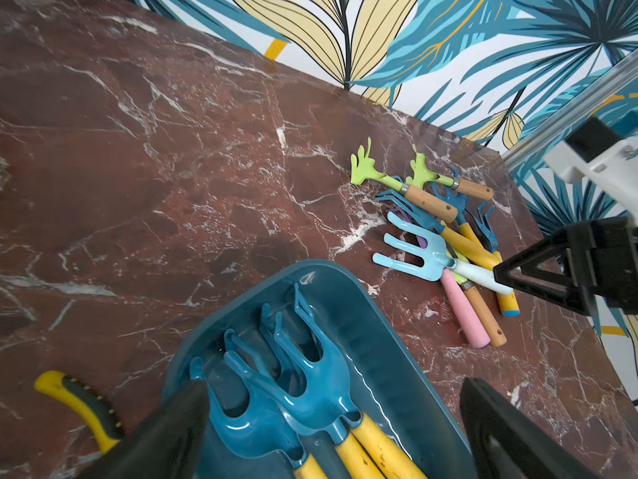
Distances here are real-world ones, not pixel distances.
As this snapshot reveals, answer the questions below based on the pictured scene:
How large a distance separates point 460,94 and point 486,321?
0.446m

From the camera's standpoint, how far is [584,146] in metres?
0.216

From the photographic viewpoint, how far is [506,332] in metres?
0.400

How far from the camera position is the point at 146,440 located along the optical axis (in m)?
0.069

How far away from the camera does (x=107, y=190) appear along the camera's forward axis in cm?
25.0

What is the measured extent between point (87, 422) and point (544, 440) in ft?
0.768

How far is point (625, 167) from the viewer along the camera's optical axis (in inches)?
7.86

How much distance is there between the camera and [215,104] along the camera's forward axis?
0.349 m

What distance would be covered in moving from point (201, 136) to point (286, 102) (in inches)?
6.04

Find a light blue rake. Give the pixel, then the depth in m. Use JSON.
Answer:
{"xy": [423, 256], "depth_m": 0.359}

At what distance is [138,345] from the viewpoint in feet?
0.690

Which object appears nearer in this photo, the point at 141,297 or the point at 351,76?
the point at 141,297

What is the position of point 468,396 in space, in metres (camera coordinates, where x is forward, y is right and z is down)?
(0.088, 0.051, 0.050)

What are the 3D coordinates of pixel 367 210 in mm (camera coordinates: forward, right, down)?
(384, 71, -39)

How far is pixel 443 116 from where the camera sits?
0.596 meters

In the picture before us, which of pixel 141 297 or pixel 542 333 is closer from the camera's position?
pixel 141 297

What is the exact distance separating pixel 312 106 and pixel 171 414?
0.438 metres

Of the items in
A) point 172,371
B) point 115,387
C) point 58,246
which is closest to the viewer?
point 172,371
